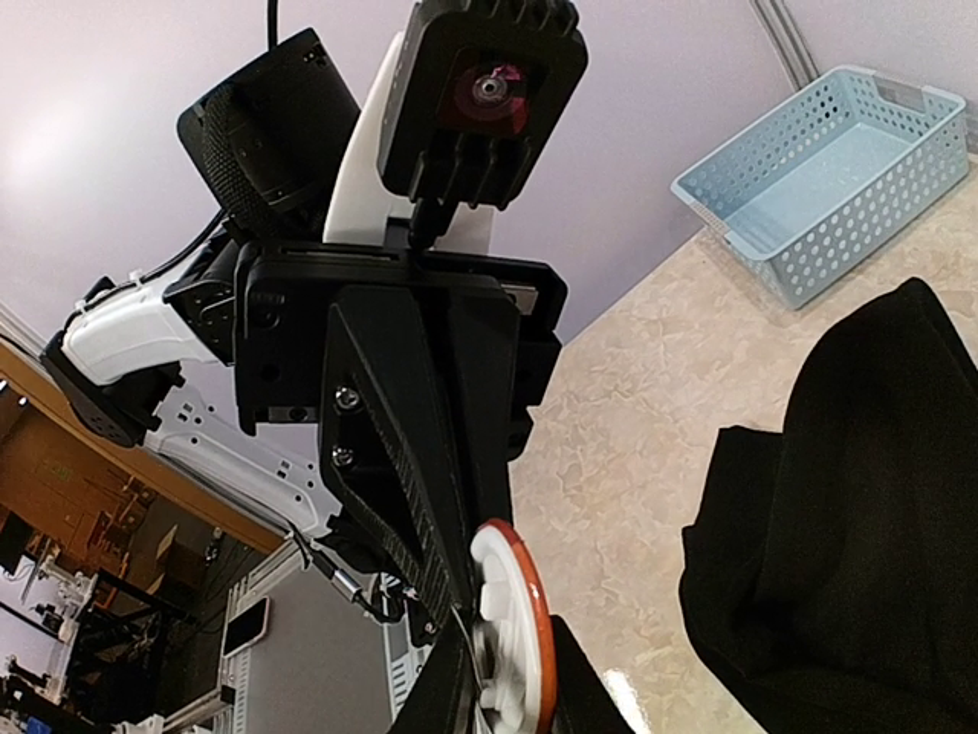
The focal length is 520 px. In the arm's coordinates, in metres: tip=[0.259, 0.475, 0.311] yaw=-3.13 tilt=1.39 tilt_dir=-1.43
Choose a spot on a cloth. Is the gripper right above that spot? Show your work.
Cloth: at (830, 581)
Spot straight below the gripper: (498, 635)
Error right in the image ≈ 0.071 m
Error up in the image ≈ 0.073 m
Image right, in the arm's axes = (cos(yaw), sin(yaw)) = (cos(-3.13), sin(-3.13)) = (-1.000, -0.012)
Image up, in the arm's axes = (-sin(yaw), cos(yaw)) = (0.012, -1.000)
Move = error right × image right + error up × image up = 0.071 × (-1.000, -0.012) + 0.073 × (0.012, -1.000) = (-0.070, -0.074) m
Goal = tip + move = (0.259, 0.475) + (-0.070, -0.074) = (0.189, 0.401) m
Distance to move = √((-0.070)² + (-0.074)²) = 0.102 m
Lined up (within 0.02 m)? 0.102 ≥ 0.02, so no
